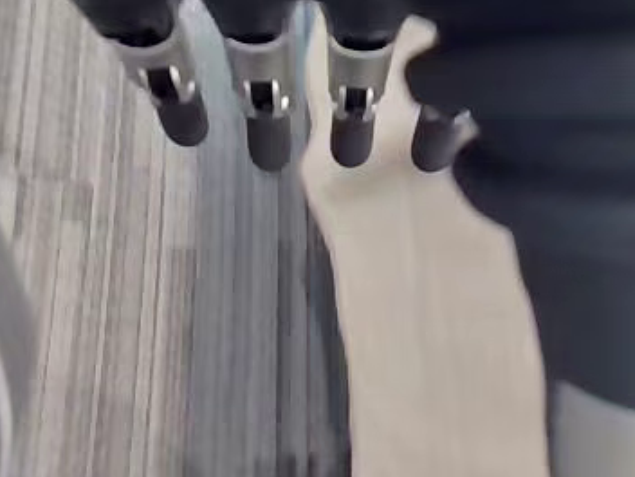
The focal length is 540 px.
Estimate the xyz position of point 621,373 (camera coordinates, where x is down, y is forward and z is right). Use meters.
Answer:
(0.015, 0.062, 0.035)

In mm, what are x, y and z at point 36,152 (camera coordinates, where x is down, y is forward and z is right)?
(-87, 560, -285)

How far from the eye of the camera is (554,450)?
7.5cm

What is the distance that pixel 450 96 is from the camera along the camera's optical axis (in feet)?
0.202

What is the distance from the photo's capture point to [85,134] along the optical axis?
58.9 centimetres

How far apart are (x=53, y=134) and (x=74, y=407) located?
277 millimetres

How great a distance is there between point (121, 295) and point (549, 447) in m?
0.556

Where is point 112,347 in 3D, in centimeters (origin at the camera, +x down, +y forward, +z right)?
(11.2, 56.3, -21.0)

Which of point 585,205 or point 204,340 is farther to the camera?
point 204,340

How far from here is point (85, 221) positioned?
0.573 m

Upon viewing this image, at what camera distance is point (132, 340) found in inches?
22.61

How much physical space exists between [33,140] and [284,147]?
485 mm

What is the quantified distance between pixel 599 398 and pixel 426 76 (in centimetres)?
4.4

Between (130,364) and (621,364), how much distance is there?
56.8cm

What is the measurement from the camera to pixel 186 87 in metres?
0.145

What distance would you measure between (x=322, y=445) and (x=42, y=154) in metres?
0.443

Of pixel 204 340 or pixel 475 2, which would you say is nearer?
pixel 475 2

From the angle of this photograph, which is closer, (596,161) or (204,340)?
(596,161)

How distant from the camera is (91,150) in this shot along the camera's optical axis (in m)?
0.588

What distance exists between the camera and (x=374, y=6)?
0.086 meters

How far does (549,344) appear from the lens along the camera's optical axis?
2.68 inches
